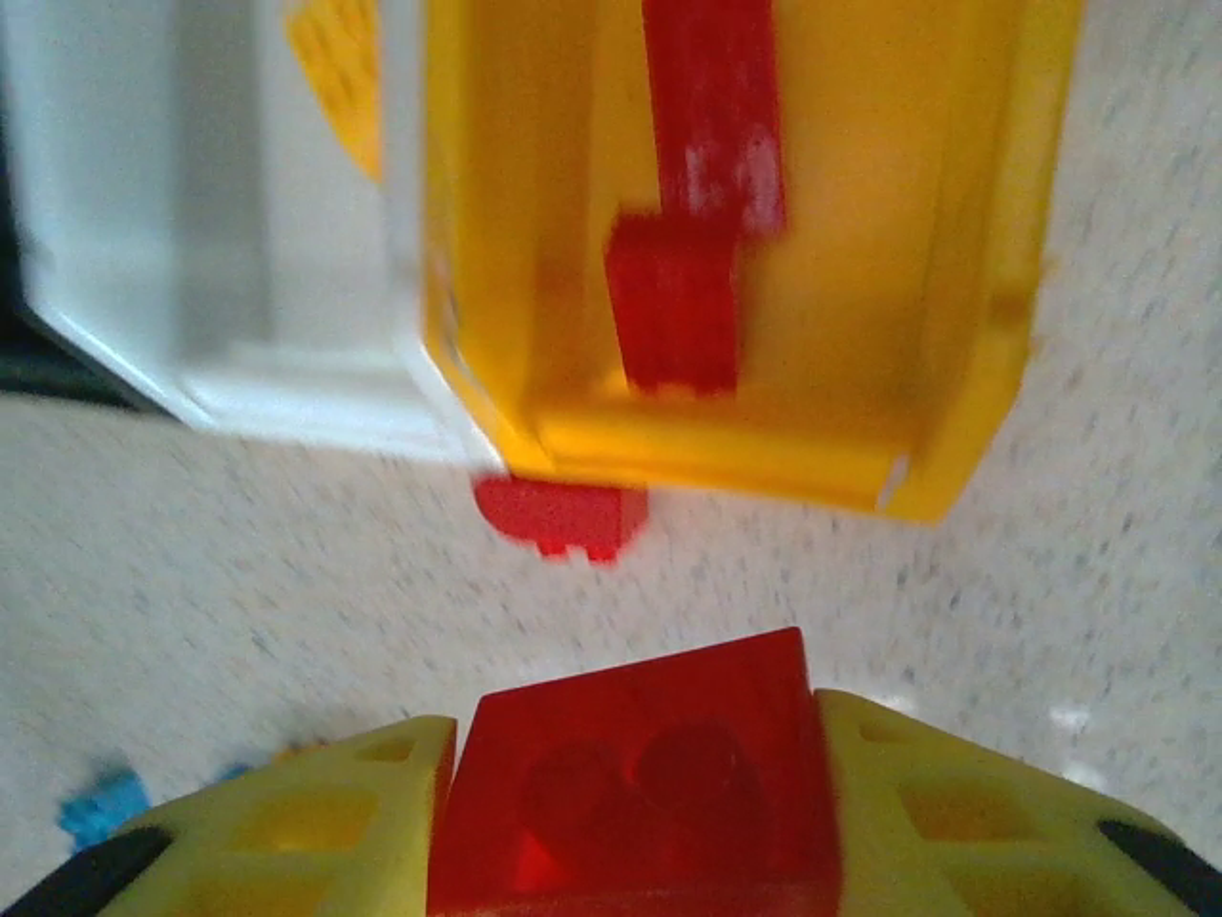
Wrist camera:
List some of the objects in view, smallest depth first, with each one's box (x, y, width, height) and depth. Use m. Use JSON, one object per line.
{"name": "yellow plastic bin", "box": [426, 0, 655, 520], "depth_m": 0.208}
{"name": "yellow toy block", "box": [286, 0, 96, 181], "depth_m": 0.217}
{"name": "white plastic bin", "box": [0, 0, 498, 466], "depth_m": 0.229}
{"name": "blue toy block", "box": [57, 770, 94, 82], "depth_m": 0.341}

